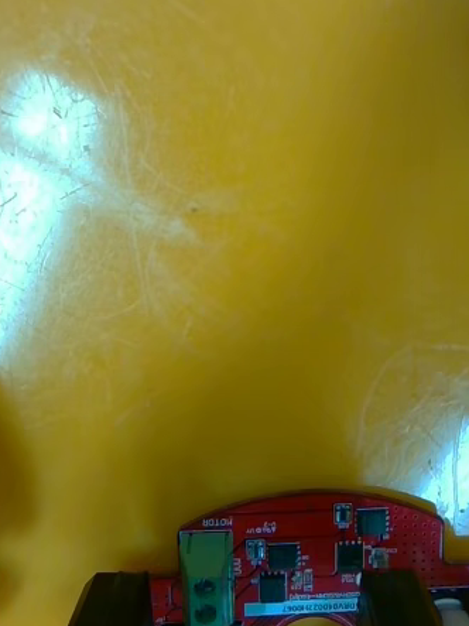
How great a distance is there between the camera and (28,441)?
4.23 inches

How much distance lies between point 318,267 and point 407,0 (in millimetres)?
43

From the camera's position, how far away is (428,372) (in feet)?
0.34

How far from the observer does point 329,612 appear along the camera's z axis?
113mm

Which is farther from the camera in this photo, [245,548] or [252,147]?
[245,548]

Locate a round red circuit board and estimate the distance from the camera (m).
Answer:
[304,567], 0.111 m

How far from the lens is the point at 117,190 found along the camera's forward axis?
0.304 feet

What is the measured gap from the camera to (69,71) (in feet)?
0.29

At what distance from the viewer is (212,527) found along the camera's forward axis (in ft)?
0.36

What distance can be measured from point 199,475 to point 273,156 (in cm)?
6.2

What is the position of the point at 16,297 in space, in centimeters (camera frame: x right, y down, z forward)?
(-3.8, -0.3, 9.9)

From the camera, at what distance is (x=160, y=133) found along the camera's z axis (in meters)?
0.09

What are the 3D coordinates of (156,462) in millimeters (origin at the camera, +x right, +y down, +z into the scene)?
(-15, 29, 109)

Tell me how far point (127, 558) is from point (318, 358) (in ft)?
0.19

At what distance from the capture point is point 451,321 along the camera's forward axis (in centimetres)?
9.9

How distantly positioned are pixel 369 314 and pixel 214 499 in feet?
0.16
